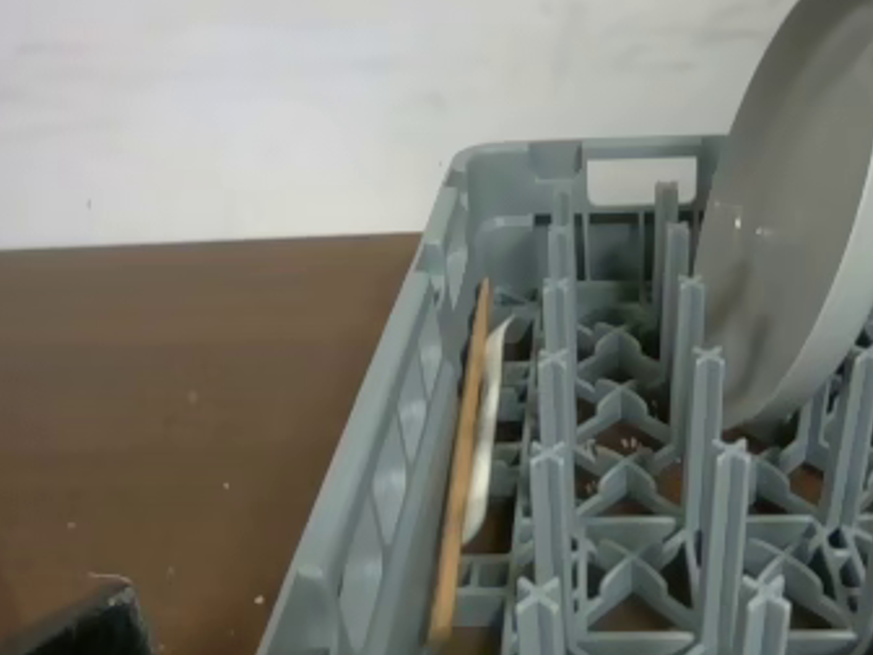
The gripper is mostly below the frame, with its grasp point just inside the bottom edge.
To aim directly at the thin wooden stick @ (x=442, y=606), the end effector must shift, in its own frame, down.
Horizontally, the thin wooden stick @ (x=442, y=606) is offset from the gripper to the left.
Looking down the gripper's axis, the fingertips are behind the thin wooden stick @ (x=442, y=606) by 14.2 centimetres.
